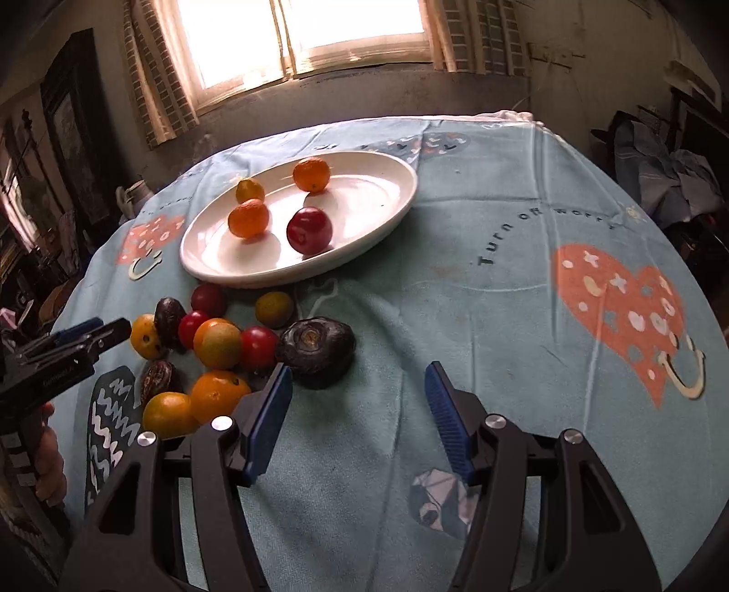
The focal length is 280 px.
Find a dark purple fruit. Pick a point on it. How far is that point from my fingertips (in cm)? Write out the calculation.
Where the fingertips would meet: pixel (363, 374), depth ≈ 12.9 cm
Dark purple fruit: pixel (317, 348), depth ≈ 15.4 cm
Ahead = object depth - fingertip depth = 15.4 - 12.9 = 2.5 cm
Right of the fingertips ≈ -2.5 cm
Down from the fingertips ≈ -0.8 cm
Total distance = √(ahead² + right² + down²) = √(2.5² + (-2.5)² + (-0.8)²) = 3.6 cm
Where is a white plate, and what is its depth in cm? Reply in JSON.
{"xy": [368, 196], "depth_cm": 28.9}
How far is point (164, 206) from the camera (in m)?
0.429
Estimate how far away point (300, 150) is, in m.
0.484
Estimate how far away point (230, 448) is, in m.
0.067
